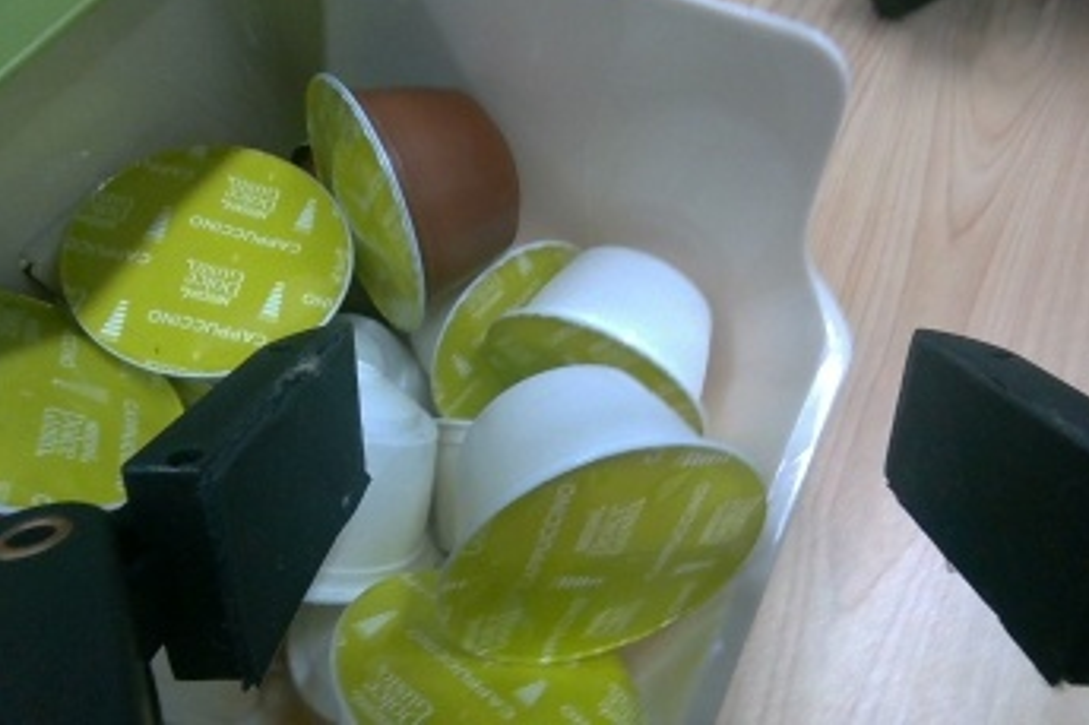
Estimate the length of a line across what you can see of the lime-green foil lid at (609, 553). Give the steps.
Real size ≈ 5.2 cm
Edges: (457, 630), (757, 479)
Size in pixels = √((757 − 457)² + (630 − 479)²) = 336 px
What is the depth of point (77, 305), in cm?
12.7
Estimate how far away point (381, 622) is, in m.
0.11
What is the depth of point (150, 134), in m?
0.14
